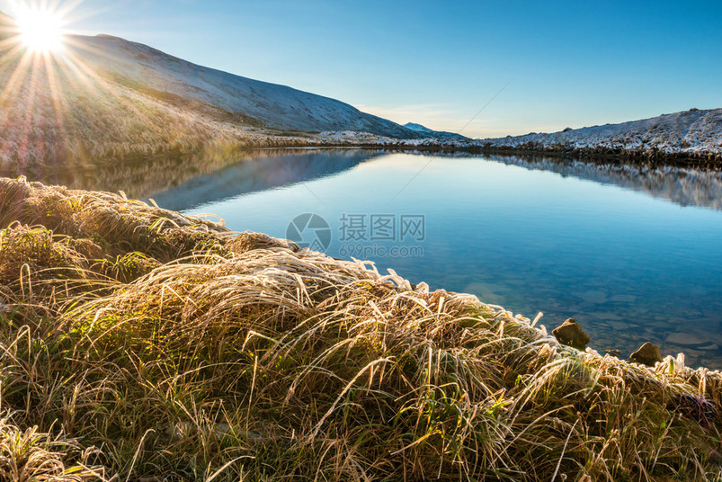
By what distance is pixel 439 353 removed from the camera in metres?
1.73

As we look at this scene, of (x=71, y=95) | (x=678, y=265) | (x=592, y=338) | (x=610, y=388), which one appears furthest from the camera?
(x=71, y=95)

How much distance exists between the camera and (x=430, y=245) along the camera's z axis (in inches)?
324

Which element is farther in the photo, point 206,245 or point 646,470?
point 206,245

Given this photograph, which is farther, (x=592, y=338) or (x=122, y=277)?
(x=592, y=338)

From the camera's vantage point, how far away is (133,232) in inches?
136

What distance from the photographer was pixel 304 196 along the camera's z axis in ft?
43.3

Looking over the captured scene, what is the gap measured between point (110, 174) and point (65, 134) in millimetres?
3163

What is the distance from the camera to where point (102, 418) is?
62.1 inches

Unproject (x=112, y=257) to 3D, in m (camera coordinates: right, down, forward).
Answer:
(-1.95, 0.13, 3.13)

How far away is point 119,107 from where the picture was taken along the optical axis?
65.9 ft

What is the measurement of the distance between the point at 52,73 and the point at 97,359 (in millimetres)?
24865

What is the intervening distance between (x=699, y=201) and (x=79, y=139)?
72.8 feet

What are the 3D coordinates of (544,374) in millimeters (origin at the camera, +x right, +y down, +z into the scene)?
(790, 575, 1753)

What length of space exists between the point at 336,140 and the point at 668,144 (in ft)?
139

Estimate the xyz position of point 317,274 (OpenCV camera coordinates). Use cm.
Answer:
(-25, 19, 231)

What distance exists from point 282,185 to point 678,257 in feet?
38.9

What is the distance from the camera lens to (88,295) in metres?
2.42

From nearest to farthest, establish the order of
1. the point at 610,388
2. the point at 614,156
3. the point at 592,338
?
the point at 610,388, the point at 592,338, the point at 614,156

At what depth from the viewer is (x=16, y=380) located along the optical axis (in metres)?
1.61

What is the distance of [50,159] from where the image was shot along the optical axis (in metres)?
13.5

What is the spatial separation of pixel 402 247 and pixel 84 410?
6.74 m

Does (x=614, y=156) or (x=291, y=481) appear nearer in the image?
(x=291, y=481)
